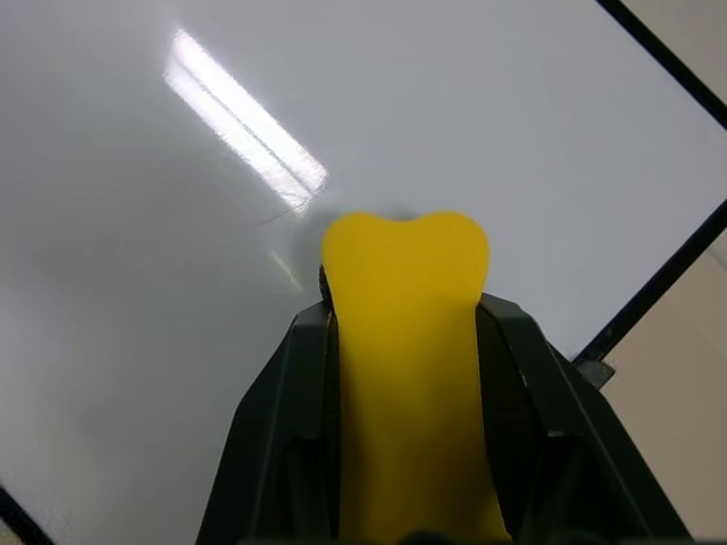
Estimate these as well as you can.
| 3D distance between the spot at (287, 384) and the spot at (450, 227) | 0.049 m |
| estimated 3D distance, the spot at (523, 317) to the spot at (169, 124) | 0.092 m |
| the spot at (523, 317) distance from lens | 0.081 m |
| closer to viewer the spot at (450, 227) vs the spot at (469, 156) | the spot at (450, 227) |
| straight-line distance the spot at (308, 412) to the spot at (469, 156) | 0.082 m |
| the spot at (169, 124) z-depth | 0.109 m |
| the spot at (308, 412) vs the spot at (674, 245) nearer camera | the spot at (308, 412) |
